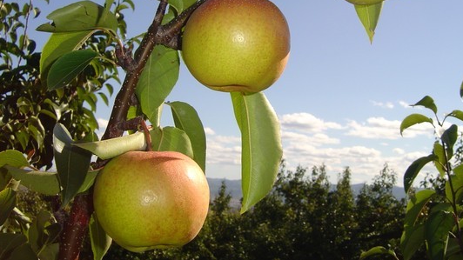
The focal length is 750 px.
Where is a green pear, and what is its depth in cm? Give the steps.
Pixel: (151, 199)
Edge pixels: (93, 201), (209, 196)
Span in the image = √((209 − 93)² + (201 − 196)²) = 116 px
True span ≈ 7.4 cm
Depth = focal length × true span ÷ span in the image = 750 × 7.4 ÷ 116 = 47.8 cm
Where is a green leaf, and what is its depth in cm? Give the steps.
Pixel: (257, 145)
Edge pixels: (255, 93), (259, 199)
Span in the image = √((259 − 255)² + (199 − 93)²) = 106 px
True span ≈ 7.0 cm
Depth = focal length × true span ÷ span in the image = 750 × 7.0 ÷ 106 = 49.5 cm
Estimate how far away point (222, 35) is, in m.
0.474
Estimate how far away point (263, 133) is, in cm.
49.8
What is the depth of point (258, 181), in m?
0.493
